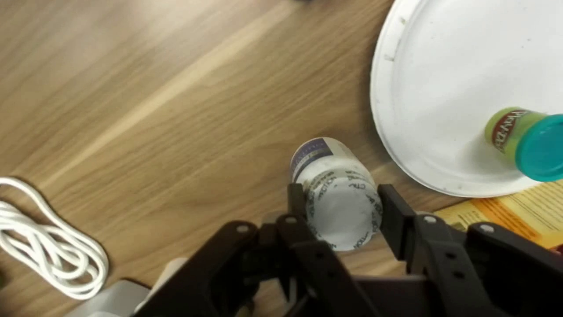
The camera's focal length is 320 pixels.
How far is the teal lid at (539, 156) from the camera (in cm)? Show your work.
True size: about 4.5 cm
Edges: (539, 121), (539, 180)
Size in the image = 180 - 121 = 59 px
Depth = focal length * true size / size in the image = 320 * 4.5 / 59 = 24.4 cm
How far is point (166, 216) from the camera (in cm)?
31.2
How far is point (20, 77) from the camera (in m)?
0.26
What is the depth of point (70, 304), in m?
0.36
